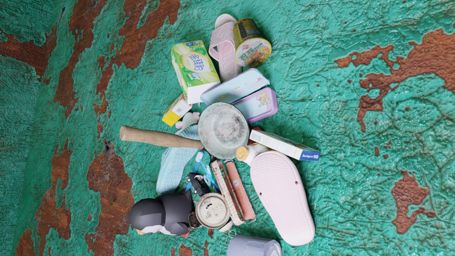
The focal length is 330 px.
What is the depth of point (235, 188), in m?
0.83
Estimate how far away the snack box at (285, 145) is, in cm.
75.5
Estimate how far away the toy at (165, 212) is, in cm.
96.5
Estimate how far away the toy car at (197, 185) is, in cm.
97.2
